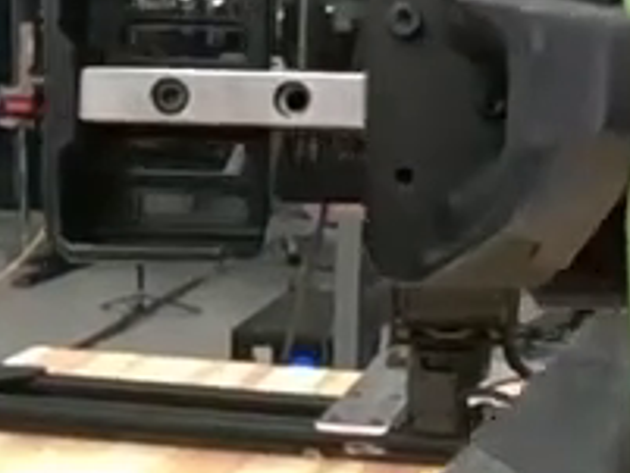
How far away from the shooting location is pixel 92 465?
2.441 feet

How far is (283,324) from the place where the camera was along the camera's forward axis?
2426mm

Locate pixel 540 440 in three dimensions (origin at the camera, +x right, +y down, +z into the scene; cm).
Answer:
(1.7, 1.5, 7.4)

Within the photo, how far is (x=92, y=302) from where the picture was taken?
435.3cm

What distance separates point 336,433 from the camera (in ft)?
2.411

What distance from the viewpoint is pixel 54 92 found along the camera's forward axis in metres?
0.192

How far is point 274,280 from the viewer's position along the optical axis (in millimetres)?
4600

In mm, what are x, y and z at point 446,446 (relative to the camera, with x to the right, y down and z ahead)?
(92, 145, 710)

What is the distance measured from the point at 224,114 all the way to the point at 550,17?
0.086 metres

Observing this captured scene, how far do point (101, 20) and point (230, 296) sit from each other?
4208 millimetres

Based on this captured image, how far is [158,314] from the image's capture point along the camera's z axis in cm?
415.2

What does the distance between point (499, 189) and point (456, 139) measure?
0.026m

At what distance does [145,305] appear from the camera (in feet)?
13.837

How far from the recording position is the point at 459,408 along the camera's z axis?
2.353ft

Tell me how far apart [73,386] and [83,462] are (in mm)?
112

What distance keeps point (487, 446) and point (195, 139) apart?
13.2 cm

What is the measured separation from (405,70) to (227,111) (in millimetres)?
37

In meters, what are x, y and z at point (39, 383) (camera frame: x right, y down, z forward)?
(-0.201, 0.111, 0.860)
